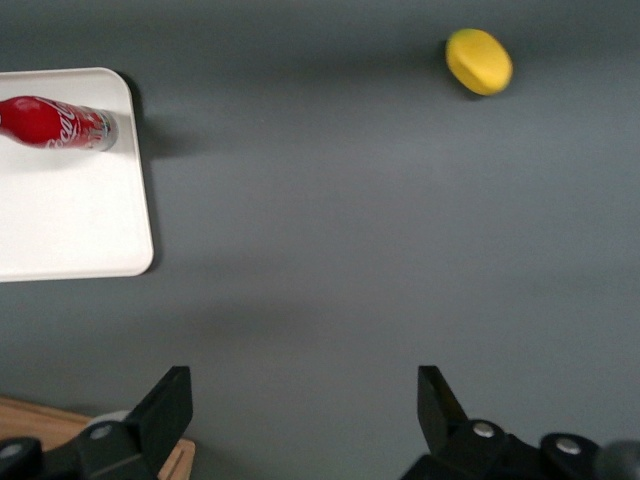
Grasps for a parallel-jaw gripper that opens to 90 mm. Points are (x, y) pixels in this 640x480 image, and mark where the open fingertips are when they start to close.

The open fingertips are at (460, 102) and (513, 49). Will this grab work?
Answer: Yes

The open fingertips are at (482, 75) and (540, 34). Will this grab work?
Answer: No

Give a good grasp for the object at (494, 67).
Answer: [[451, 90], [501, 37]]

